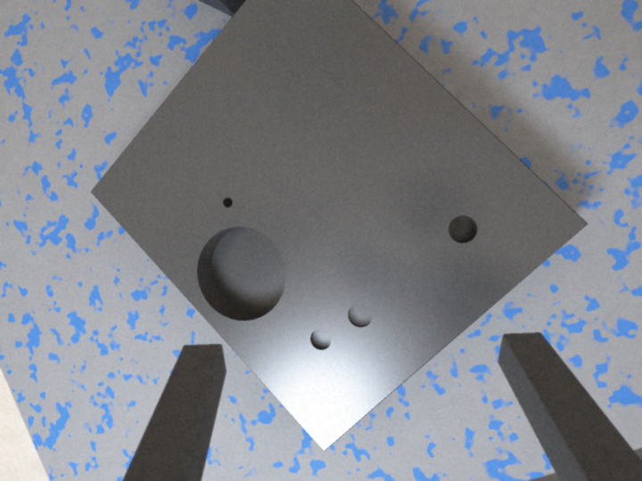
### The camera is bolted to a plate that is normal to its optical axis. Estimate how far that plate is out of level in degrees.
14

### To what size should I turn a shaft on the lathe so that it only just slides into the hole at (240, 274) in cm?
5

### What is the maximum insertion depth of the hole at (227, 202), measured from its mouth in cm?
1

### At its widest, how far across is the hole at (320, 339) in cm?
1

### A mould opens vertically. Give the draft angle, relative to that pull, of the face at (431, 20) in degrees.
90

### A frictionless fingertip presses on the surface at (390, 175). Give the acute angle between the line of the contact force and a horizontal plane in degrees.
90

